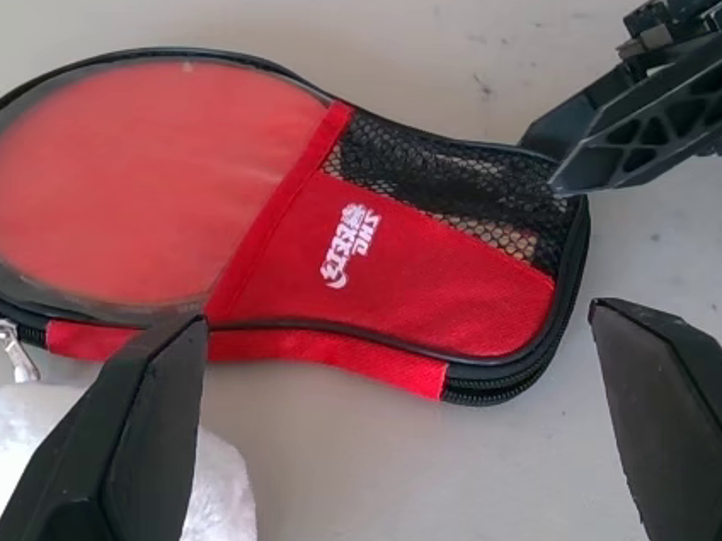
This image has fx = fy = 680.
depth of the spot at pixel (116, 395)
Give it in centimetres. 9.3 cm
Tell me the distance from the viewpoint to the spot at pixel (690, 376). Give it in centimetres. 9.0 cm
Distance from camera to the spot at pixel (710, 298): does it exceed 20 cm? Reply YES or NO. YES
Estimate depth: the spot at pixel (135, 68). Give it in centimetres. 35.5 cm
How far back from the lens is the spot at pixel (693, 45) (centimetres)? 26.6 cm
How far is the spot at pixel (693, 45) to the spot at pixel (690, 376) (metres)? 0.220 m
